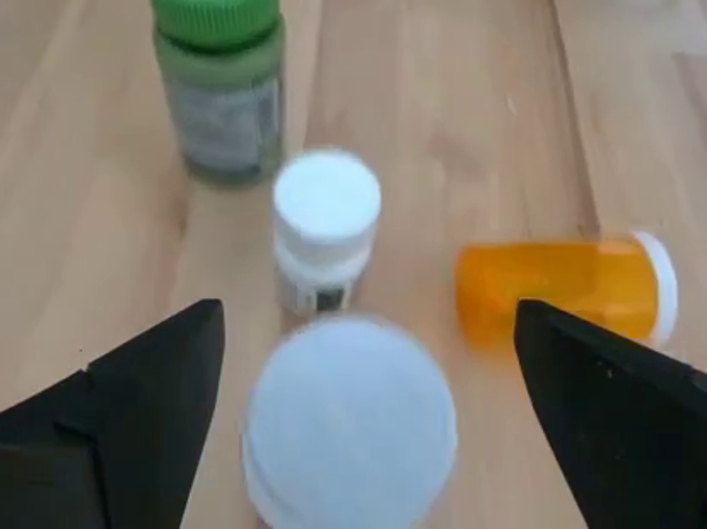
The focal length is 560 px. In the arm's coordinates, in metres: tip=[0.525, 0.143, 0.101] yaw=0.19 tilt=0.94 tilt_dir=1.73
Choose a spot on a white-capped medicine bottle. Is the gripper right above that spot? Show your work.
White-capped medicine bottle: pixel (345, 417)
Going straight down, the gripper lands at: (373, 339)
Gap right in the picture: about -0.006 m
Gap up in the picture: about -0.016 m
Picture right, in the arm's axes = (cos(yaw), sin(yaw)) = (cos(0.19), sin(0.19)) = (0.982, 0.189)
Picture up, in the arm's axes = (-sin(yaw), cos(yaw)) = (-0.189, 0.982)
Move = gap right * picture right + gap up * picture up = -0.006 * (0.982, 0.189) + (-0.016) * (-0.189, 0.982) = (-0.003, -0.017) m
Target = tip + move = (0.525, 0.143) + (-0.003, -0.017) = (0.522, 0.126) m
Distance to move = sqrt((-0.003)^2 + (-0.017)^2) = 0.017 m
Lined up (within 0.02 m)? 0.017 < 0.02, so yes
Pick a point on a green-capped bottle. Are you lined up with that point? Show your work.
Green-capped bottle: pixel (216, 53)
Going straight down, the gripper lands at: (373, 339)
Gap right in the picture: about -0.048 m
Gap up in the picture: about 0.106 m
Picture right, in the arm's axes = (cos(yaw), sin(yaw)) = (cos(0.19), sin(0.19)) = (0.982, 0.189)
Picture up, in the arm's axes = (-sin(yaw), cos(yaw)) = (-0.189, 0.982)
Move = gap right * picture right + gap up * picture up = -0.048 * (0.982, 0.189) + 0.106 * (-0.189, 0.982) = (-0.067, 0.095) m
Target = tip + move = (0.525, 0.143) + (-0.067, 0.095) = (0.458, 0.238) m
Distance to move = sqrt((-0.067)^2 + 0.095^2) = 0.116 m
Lined up (within 0.02 m)? 0.116 >= 0.02, so no
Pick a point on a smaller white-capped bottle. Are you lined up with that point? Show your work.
Smaller white-capped bottle: pixel (327, 231)
Going straight down, the gripper lands at: (373, 339)
Gap right in the picture: about -0.009 m
Gap up in the picture: about 0.044 m
Picture right, in the arm's axes = (cos(yaw), sin(yaw)) = (cos(0.19), sin(0.19)) = (0.982, 0.189)
Picture up, in the arm's axes = (-sin(yaw), cos(yaw)) = (-0.189, 0.982)
Move = gap right * picture right + gap up * picture up = -0.009 * (0.982, 0.189) + 0.044 * (-0.189, 0.982) = (-0.017, 0.042) m
Target = tip + move = (0.525, 0.143) + (-0.017, 0.042) = (0.508, 0.185) m
Distance to move = sqrt((-0.017)^2 + 0.042^2) = 0.045 m
Lined up (within 0.02 m)? 0.045 >= 0.02, so no
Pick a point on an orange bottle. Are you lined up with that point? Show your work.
Orange bottle: pixel (559, 285)
Going straight down, the gripper lands at: (373, 339)
Gap right in the picture: about 0.076 m
Gap up in the picture: about 0.045 m
Picture right, in the arm's axes = (cos(yaw), sin(yaw)) = (cos(0.19), sin(0.19)) = (0.982, 0.189)
Picture up, in the arm's axes = (-sin(yaw), cos(yaw)) = (-0.189, 0.982)
Move = gap right * picture right + gap up * picture up = 0.076 * (0.982, 0.189) + 0.045 * (-0.189, 0.982) = (0.066, 0.059) m
Target = tip + move = (0.525, 0.143) + (0.066, 0.059) = (0.591, 0.202) m
Distance to move = sqrt(0.066^2 + 0.059^2) = 0.089 m
Lined up (within 0.02 m)? 0.089 >= 0.02, so no
